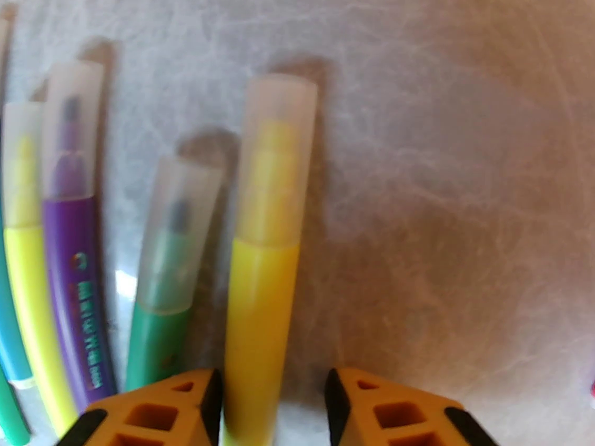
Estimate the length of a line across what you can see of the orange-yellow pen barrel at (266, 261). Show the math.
Actual size ~ 1.5 cm
Edge pixels: (230, 258), (297, 265)
Apparent size = sqrt((297 - 230)**2 + (265 - 258)**2) = 67 px
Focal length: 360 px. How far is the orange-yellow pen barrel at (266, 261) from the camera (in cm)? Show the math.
Distance = focal length * actual size / apparent size = 360 * 1.5 / 67 = 8.1 cm
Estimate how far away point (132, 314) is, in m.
0.087
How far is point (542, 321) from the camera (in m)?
0.083
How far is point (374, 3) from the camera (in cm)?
7.8
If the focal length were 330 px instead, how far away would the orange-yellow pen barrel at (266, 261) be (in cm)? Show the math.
Distance = focal length * actual size / apparent size = 330 * 1.5 / 67 = 7.4 cm
